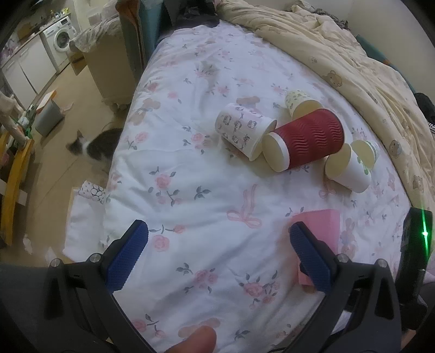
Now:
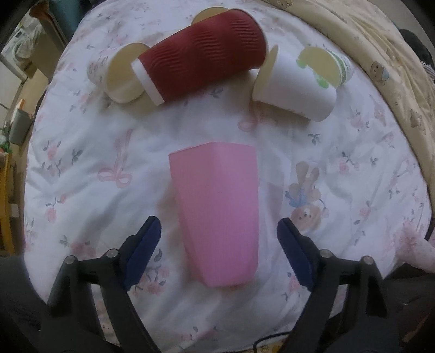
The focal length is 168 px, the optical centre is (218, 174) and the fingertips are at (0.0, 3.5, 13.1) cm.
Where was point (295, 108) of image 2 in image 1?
[349, 185]
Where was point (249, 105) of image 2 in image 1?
[323, 179]
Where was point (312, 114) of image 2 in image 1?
[356, 190]
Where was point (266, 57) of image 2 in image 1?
[340, 149]
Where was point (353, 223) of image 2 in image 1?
[370, 255]
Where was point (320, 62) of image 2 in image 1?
[364, 153]
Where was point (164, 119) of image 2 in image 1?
[278, 182]
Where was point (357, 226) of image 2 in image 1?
[373, 257]
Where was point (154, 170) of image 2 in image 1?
[275, 219]
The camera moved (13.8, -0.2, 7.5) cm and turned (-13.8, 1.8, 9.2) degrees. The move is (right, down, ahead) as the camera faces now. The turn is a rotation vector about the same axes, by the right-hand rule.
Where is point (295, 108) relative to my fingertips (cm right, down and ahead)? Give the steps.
Same point in image 1: (349, 185)
Lens distortion: too large to triangulate
Estimated depth: about 15.1 cm
Right of the camera: about 8.0 cm
Down from the camera: about -6.9 cm
Offset = (right, down, depth) - fingertips = (8.0, -6.9, 15.1) - (0.0, 3.5, 13.1) = (8.0, -10.4, 2.0) cm
Between the fingers? no
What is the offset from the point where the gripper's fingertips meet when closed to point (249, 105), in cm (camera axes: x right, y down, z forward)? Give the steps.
Same point in image 1: (323, 179)
Lens distortion: too large to triangulate
Estimated depth: about 17.7 cm
Right of the camera: about 3.5 cm
Down from the camera: about -7.9 cm
Offset = (right, down, depth) - fingertips = (3.5, -7.9, 17.7) - (0.0, 3.5, 13.1) = (3.5, -11.4, 4.6) cm
Between the fingers? no
